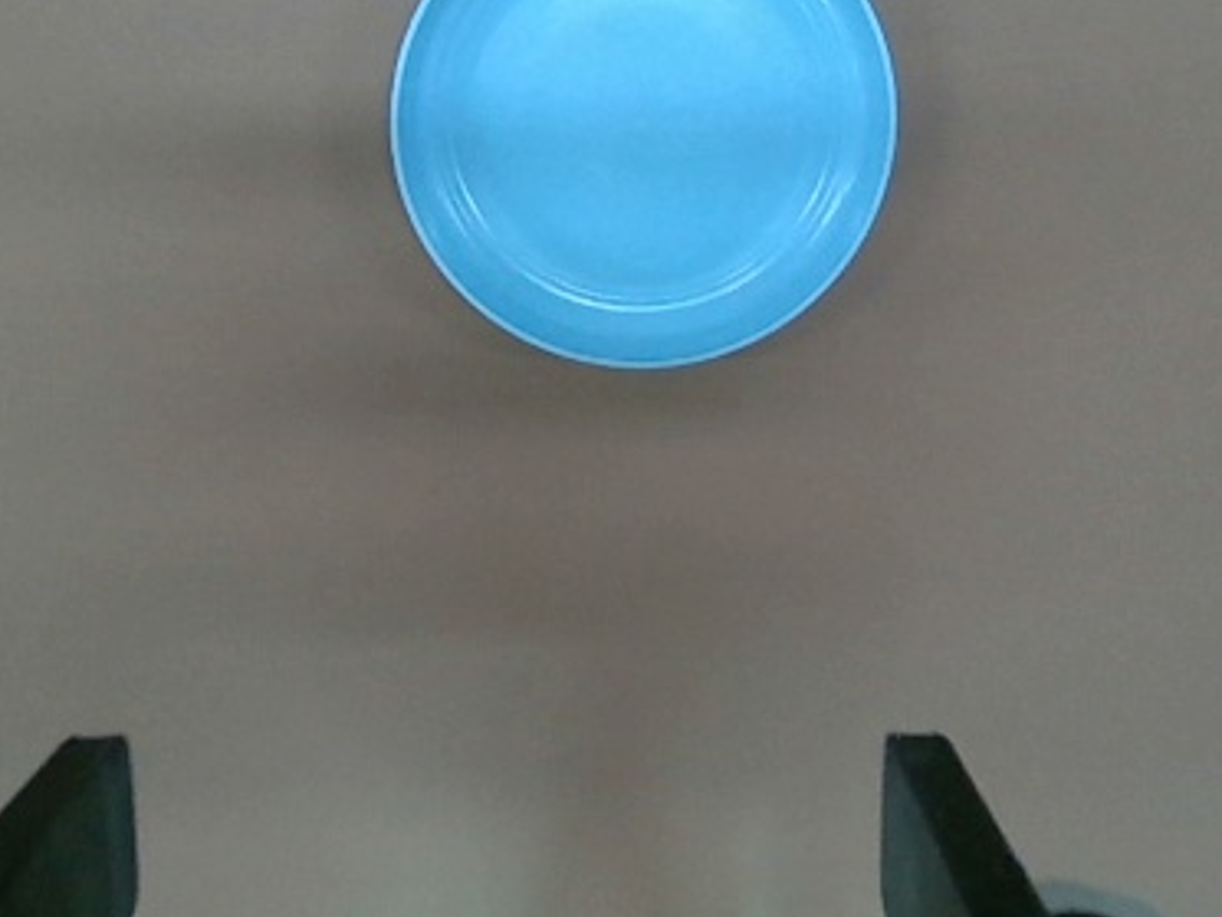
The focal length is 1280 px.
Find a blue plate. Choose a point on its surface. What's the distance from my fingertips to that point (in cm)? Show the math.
Where the fingertips would meet: pixel (511, 761), depth: about 16.4 cm
Blue plate: pixel (642, 93), depth: about 51.0 cm
Forward = object depth - fingertip depth = 51.0 - 16.4 = 34.6 cm
Right of the fingertips: about 3.1 cm
Down from the fingertips: about -13.7 cm
Straight-line distance = sqrt(forward^2 + right^2 + down^2) = sqrt(34.6^2 + 3.1^2 + (-13.7)^2) = 37.3 cm
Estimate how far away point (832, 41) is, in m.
0.500
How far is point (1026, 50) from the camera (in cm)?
51.3
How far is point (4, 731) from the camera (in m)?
0.605
